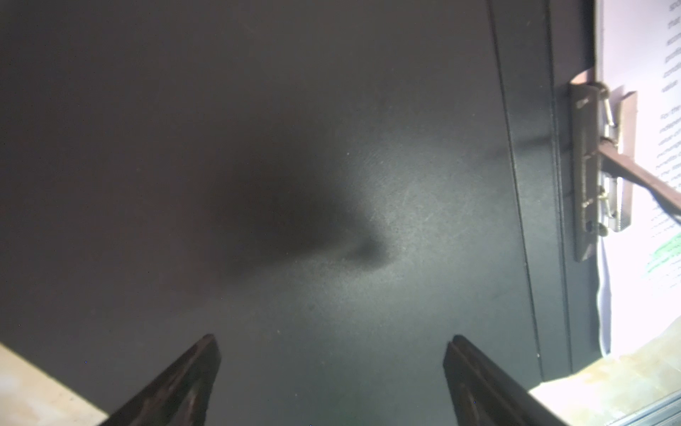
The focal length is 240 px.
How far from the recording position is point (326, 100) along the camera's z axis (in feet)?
0.297

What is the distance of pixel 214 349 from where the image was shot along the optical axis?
0.091 metres

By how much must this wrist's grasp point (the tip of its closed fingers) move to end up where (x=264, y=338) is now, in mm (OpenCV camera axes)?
(-35, 10, 30)

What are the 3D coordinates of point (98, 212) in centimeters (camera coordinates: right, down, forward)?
(-8.9, 0.0, 9.0)

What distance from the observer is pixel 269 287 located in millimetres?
114

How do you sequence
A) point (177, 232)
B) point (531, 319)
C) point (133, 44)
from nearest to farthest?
point (133, 44)
point (177, 232)
point (531, 319)

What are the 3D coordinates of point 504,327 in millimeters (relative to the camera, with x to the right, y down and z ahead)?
(111, 69, 154)

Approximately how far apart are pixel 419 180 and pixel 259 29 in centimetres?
8.2

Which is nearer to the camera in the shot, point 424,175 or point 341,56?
point 341,56

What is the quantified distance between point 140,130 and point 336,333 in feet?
0.402

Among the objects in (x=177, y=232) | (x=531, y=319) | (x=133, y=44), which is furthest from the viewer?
(x=531, y=319)

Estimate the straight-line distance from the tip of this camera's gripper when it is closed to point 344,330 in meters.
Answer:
0.039

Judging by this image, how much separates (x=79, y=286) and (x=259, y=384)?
9.5 centimetres

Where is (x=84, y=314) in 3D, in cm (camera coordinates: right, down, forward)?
(-10.7, 4.1, 10.3)

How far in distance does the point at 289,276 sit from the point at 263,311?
23 millimetres

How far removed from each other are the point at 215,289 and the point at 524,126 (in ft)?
0.515

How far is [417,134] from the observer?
0.331 feet

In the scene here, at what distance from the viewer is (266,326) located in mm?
122

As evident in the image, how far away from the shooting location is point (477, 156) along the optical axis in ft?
0.359

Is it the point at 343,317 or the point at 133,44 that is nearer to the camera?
the point at 133,44

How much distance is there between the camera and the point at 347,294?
0.123 meters

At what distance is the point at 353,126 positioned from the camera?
0.313ft

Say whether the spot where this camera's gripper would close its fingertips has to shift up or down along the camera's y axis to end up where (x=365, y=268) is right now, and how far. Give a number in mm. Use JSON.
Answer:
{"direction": "up", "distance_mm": 25}

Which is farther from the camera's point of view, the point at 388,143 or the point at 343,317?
the point at 343,317

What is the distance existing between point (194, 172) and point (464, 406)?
0.412ft

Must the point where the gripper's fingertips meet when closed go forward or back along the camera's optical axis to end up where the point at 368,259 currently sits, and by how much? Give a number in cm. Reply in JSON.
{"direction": "forward", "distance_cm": 2.4}

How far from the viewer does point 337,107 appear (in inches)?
3.62
